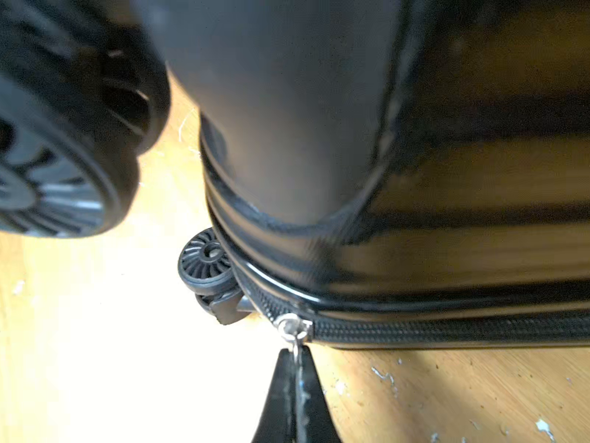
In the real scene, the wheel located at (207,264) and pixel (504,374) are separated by 7.9 inches, point to point.
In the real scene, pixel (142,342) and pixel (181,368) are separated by 1.6 inches, point to point.
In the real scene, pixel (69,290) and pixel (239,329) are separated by 6.4 inches, point to point.
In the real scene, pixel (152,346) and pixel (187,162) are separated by 7.3 inches, point to point.
